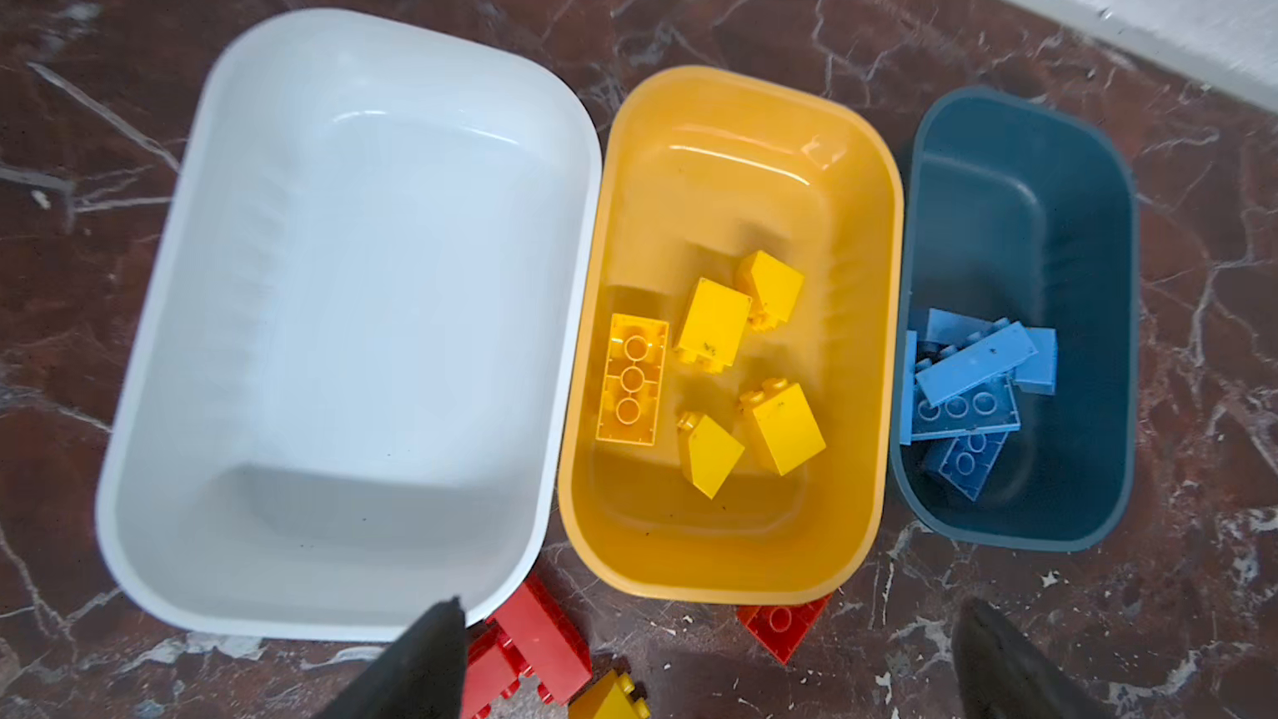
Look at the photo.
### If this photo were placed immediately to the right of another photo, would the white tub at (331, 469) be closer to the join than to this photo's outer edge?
Yes

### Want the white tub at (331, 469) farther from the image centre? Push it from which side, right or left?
Right

